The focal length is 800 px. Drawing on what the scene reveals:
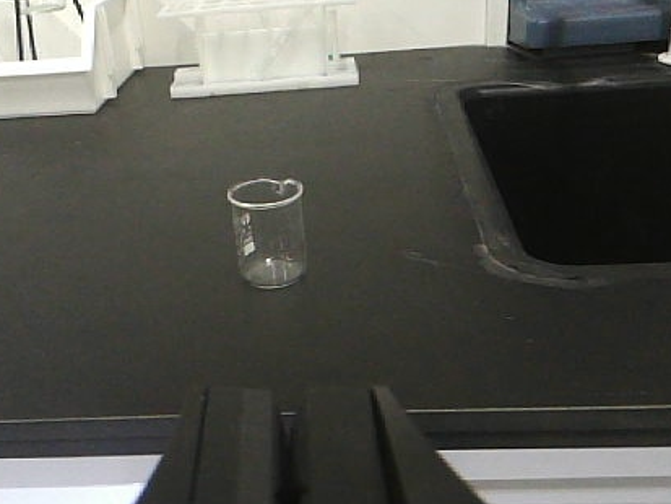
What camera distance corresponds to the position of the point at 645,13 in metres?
0.931

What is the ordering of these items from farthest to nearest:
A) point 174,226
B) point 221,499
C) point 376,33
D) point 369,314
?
point 376,33, point 174,226, point 369,314, point 221,499

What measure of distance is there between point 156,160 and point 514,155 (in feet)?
1.277

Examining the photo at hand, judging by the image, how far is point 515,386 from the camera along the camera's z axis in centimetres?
40.8

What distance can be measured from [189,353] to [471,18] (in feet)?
2.419

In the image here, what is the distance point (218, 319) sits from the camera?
47.8 cm

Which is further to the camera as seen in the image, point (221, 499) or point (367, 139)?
point (367, 139)

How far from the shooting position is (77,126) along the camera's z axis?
84.4 centimetres

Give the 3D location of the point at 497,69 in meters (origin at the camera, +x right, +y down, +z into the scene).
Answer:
(0.185, -0.210, 0.938)

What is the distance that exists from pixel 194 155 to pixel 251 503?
671mm

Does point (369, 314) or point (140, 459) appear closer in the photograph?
point (140, 459)

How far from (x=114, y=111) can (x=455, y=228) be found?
478 millimetres

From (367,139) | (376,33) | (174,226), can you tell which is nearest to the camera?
(174,226)

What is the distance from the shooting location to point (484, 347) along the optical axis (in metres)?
0.437

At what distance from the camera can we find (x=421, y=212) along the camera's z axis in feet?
1.955

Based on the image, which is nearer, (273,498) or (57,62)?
(273,498)

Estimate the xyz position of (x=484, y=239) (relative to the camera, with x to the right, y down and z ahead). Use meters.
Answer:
(0.099, -0.008, 0.546)

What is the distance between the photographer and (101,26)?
0.891 metres

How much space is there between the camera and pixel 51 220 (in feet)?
2.045

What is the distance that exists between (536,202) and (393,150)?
25.9 centimetres

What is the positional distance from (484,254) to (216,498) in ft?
1.477

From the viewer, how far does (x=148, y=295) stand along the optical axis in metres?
0.509

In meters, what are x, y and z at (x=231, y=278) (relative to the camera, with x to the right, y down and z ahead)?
(-0.068, 0.017, 0.522)
